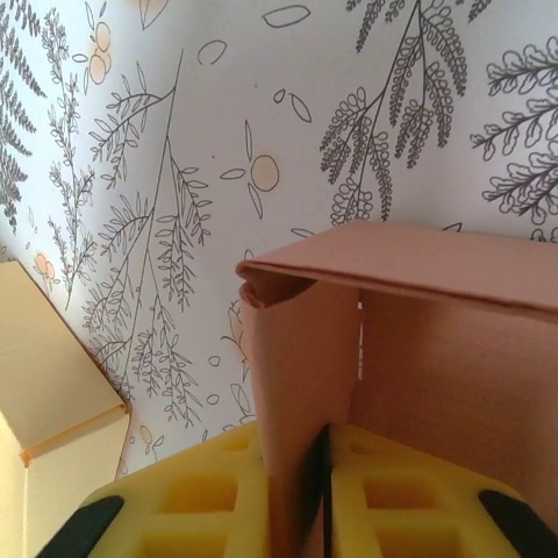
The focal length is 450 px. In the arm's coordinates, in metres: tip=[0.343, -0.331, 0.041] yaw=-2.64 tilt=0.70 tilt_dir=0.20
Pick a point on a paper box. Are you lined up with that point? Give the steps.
Paper box: pixel (36, 423)
Spot straight below the gripper: (356, 401)
Offset right in the image ≈ -0.120 m
Offset up in the image ≈ -0.037 m
Image right, in the arm's axes = (cos(yaw), sin(yaw)) = (cos(-2.64), sin(-2.64)) = (-0.877, -0.481)
Image up, in the arm's axes = (-sin(yaw), cos(yaw)) = (0.481, -0.877)
Move = offset right · image right + offset up · image up = -0.120 · (-0.877, -0.481) + (-0.037) · (0.481, -0.877) = (0.087, 0.090) m
Target = tip + move = (0.343, -0.331) + (0.087, 0.090) = (0.430, -0.241) m
Length of the move = √(0.087² + 0.090²) = 0.125 m
Lined up (within 0.02 m)? 0.125 ≥ 0.02, so no
